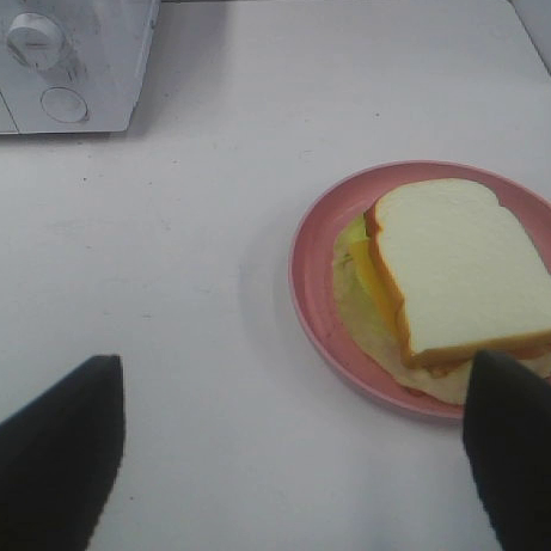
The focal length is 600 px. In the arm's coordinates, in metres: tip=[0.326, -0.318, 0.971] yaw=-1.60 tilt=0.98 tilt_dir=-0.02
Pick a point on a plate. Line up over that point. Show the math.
Plate: at (319, 275)
Going straight down, the gripper lands: below the picture
Offset right in the picture ~ 0.022 m
Offset up in the picture ~ 0.179 m
Picture right, in the arm's axes = (cos(yaw), sin(yaw)) = (cos(-1.60), sin(-1.60)) = (-0.029, -1.000)
Picture up, in the arm's axes = (-sin(yaw), cos(yaw)) = (1.000, -0.029)
Move = offset right * picture right + offset up * picture up = 0.022 * (-0.029, -1.000) + 0.179 * (1.000, -0.029) = (0.178, -0.027) m
Goal = tip + move = (0.326, -0.318) + (0.178, -0.027) = (0.504, -0.345) m
Length of the move = sqrt(0.178**2 + (-0.027)**2) = 0.180 m
Lined up before moving (within 0.02 m)? 0.180 >= 0.02, so no
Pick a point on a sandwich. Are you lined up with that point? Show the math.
Sandwich: at (463, 270)
Going straight down, the gripper lands: below the picture
Offset right in the picture ~ 0.108 m
Offset up in the picture ~ 0.155 m
Picture right, in the arm's axes = (cos(yaw), sin(yaw)) = (cos(-1.60), sin(-1.60)) = (-0.029, -1.000)
Picture up, in the arm's axes = (-sin(yaw), cos(yaw)) = (1.000, -0.029)
Move = offset right * picture right + offset up * picture up = 0.108 * (-0.029, -1.000) + 0.155 * (1.000, -0.029) = (0.152, -0.112) m
Goal = tip + move = (0.326, -0.318) + (0.152, -0.112) = (0.478, -0.430) m
Length of the move = sqrt(0.152**2 + (-0.112)**2) = 0.189 m
Lined up (within 0.02 m)? 0.189 >= 0.02, so no
